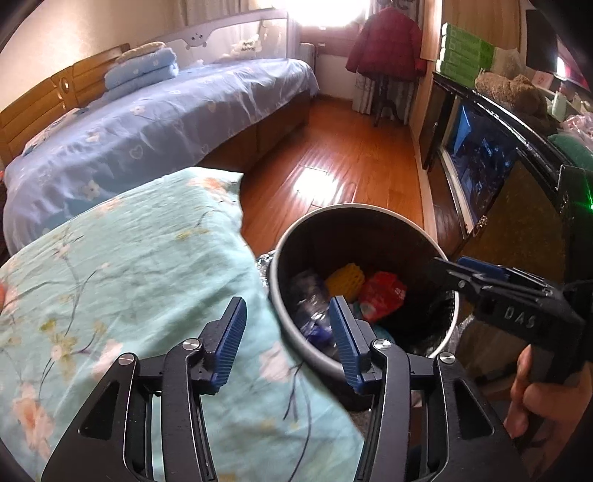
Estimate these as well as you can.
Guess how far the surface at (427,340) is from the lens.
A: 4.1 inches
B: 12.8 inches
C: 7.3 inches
C
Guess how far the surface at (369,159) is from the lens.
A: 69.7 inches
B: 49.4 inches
B
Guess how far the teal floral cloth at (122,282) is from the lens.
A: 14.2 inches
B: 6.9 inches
B
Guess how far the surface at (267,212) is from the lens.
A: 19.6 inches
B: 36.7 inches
B
